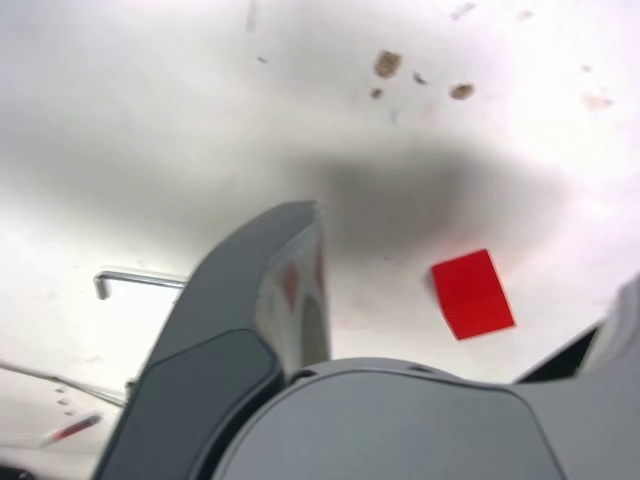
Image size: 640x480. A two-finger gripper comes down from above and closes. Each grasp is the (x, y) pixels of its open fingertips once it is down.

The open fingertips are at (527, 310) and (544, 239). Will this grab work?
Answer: No

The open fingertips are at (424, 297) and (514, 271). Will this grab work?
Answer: Yes

